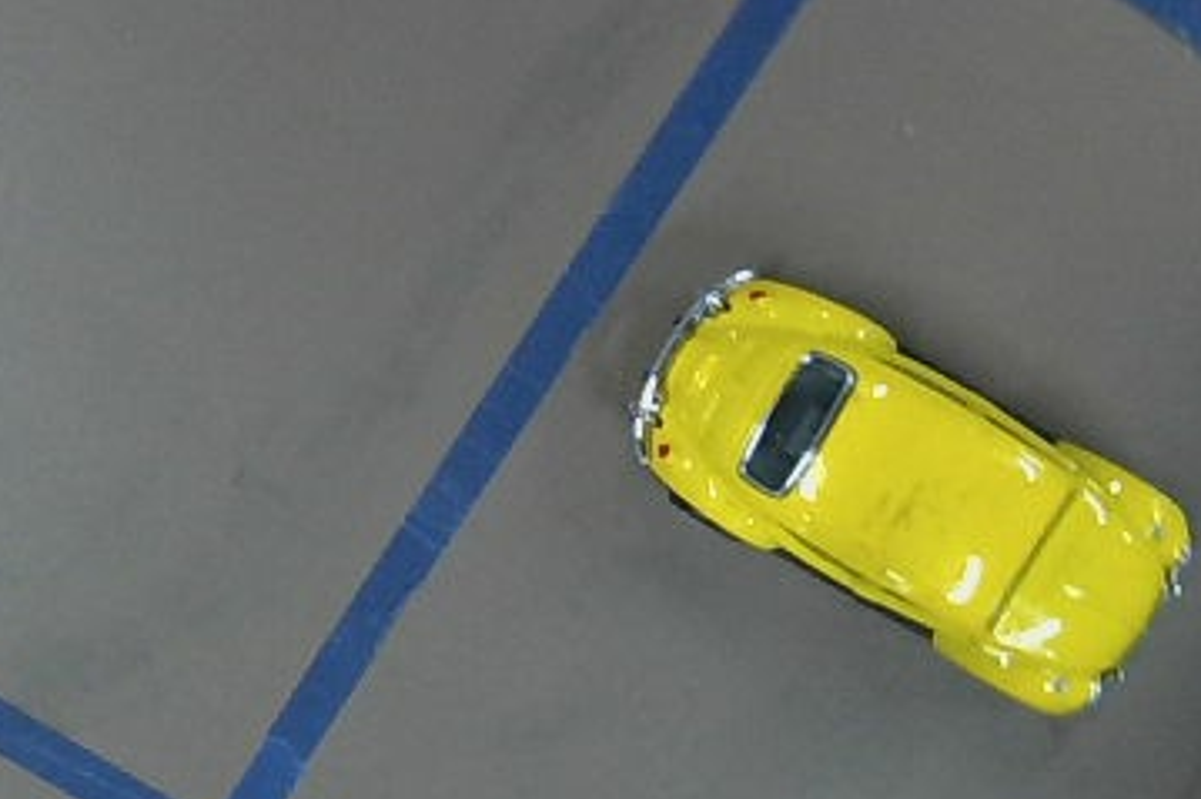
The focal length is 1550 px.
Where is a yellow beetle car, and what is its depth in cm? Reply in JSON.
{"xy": [787, 422], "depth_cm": 28.2}
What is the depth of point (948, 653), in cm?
30.6
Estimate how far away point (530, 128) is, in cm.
29.4
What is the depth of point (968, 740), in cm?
32.4
